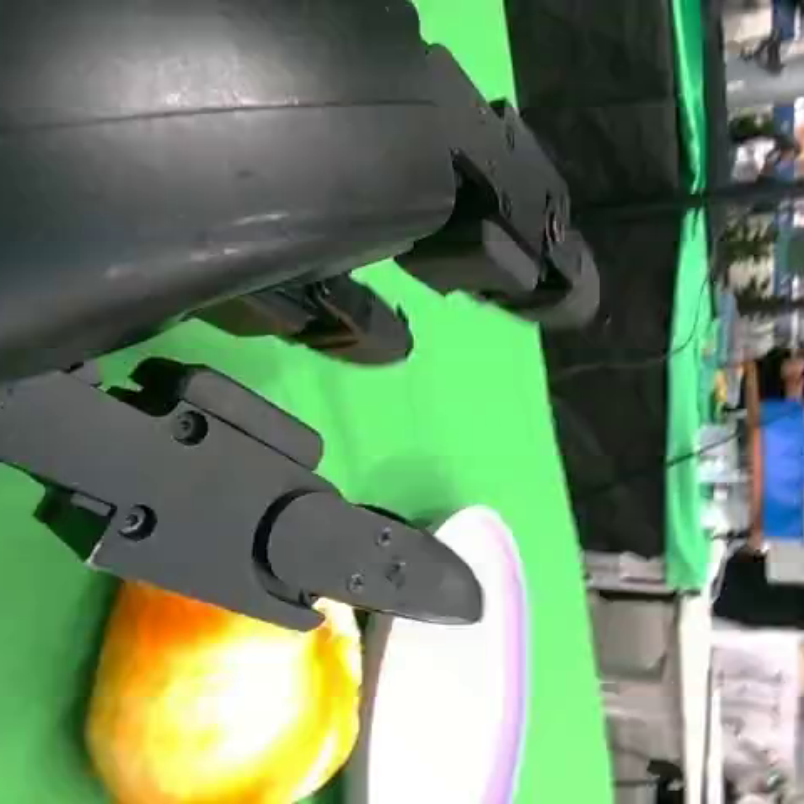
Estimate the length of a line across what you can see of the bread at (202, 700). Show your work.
Actual size ≈ 7.7 cm
Edge pixels: (90, 690), (357, 716)
Size in the image = √((357 - 90)² + (716 - 690)²) = 268 px
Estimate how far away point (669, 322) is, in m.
0.970
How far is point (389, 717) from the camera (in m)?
0.305
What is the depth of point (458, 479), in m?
0.401
